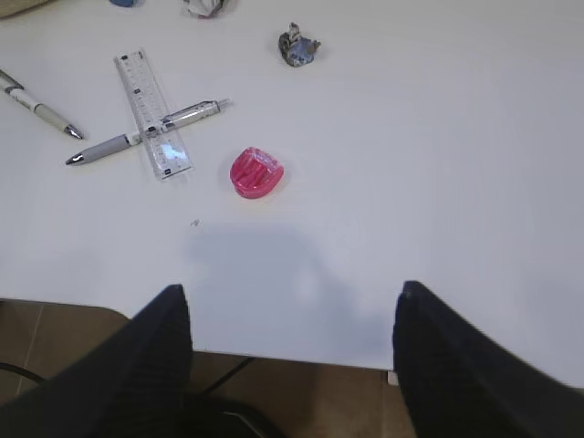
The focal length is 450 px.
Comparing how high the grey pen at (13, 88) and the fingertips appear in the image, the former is higher.
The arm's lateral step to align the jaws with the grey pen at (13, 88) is 0.247 metres to the left.
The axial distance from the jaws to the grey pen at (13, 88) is 0.327 metres.
